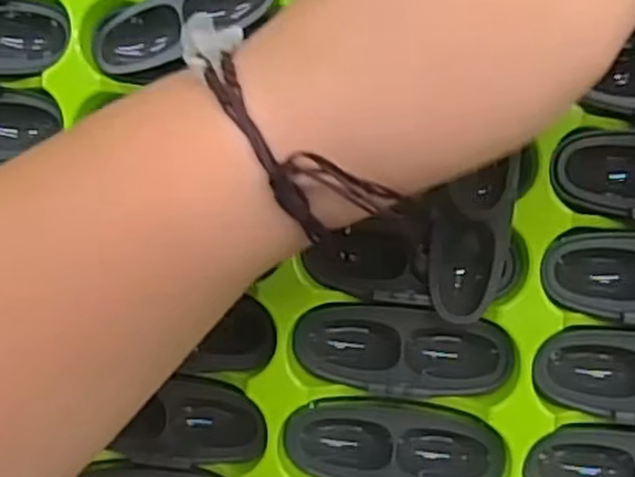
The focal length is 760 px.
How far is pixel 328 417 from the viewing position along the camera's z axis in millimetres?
251

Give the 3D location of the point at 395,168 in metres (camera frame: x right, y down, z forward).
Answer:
(0.016, -0.014, 0.156)

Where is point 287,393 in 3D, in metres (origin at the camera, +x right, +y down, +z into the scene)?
(-0.009, 0.049, 0.243)

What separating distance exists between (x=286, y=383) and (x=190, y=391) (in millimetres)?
36

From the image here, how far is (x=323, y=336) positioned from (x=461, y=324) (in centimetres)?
4.5

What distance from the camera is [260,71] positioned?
161 millimetres

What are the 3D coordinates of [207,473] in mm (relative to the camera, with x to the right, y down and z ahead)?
(-37, 78, 258)

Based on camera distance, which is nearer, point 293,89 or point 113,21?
point 293,89

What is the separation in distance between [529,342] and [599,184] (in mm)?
54

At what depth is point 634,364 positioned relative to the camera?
24.2cm

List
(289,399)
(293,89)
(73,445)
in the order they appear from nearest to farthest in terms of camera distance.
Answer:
1. (293,89)
2. (73,445)
3. (289,399)

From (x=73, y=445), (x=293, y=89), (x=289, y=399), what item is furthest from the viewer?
(x=289, y=399)

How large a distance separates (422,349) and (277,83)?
0.121 m

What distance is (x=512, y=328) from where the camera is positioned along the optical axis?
236 millimetres

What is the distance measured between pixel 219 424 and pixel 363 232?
0.081 m

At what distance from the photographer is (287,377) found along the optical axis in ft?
0.798

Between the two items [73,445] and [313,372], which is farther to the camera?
[313,372]

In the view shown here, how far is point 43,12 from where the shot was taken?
254mm

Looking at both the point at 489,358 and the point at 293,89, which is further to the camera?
the point at 489,358

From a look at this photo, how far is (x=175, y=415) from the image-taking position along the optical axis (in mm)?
256

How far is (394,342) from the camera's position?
9.87 inches

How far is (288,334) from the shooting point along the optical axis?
0.806 ft

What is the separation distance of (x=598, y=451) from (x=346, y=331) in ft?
0.287
